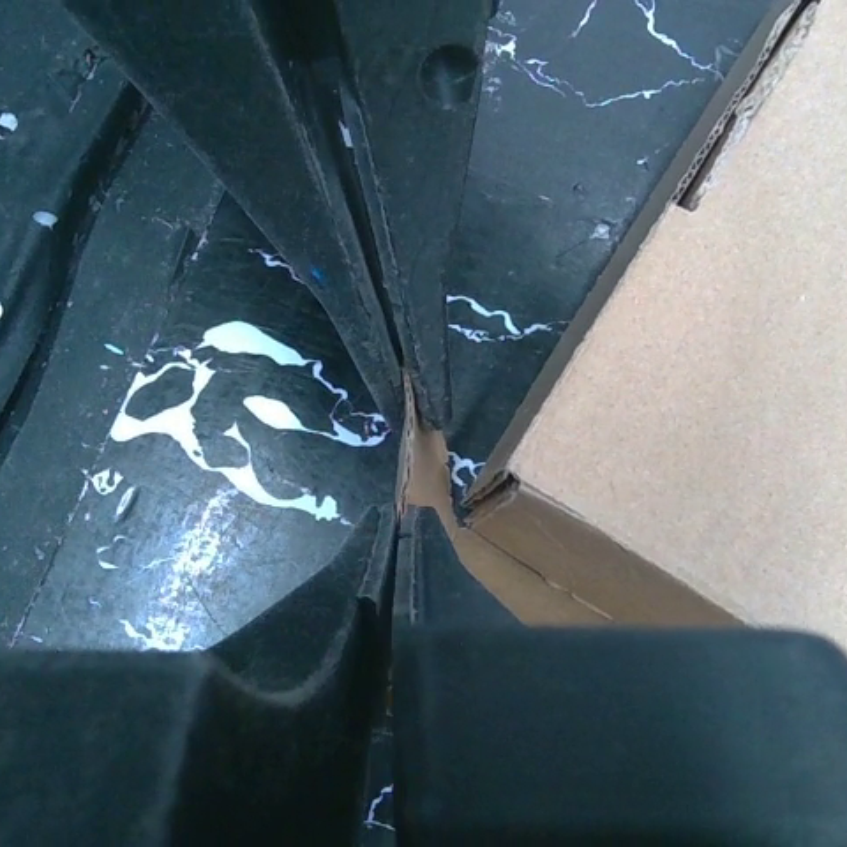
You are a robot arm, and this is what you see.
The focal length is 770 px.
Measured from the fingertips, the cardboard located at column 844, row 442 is 8.3 cm away.
